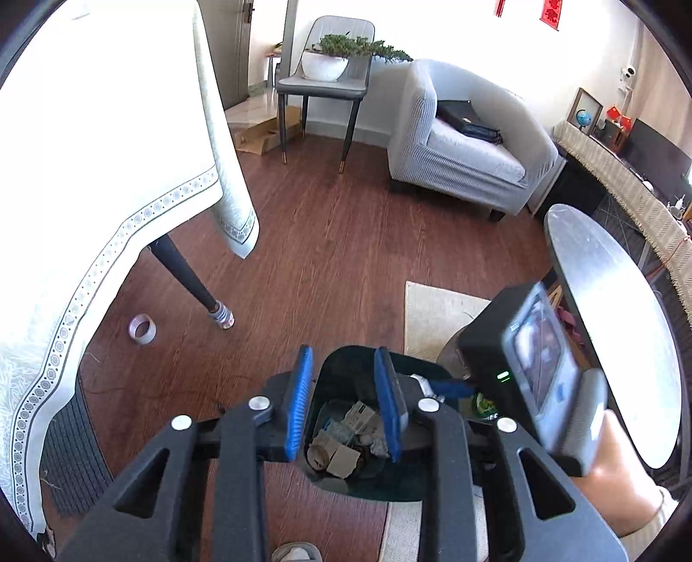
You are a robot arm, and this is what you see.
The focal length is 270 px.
distance from camera to the armchair @ [467, 160]? (Unit: centimeters) -> 91.0 cm
distance from camera to the dark leg @ [186, 281]? (Unit: centimeters) -> 47.5 cm
distance from camera to the spot at pixel [190, 336]? (Unit: centimeters) -> 64.0 cm
